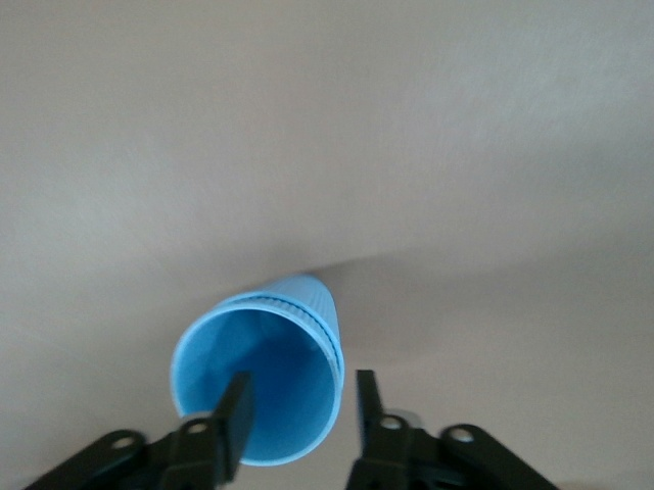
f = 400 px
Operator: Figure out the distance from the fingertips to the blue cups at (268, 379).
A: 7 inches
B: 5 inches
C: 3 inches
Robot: C
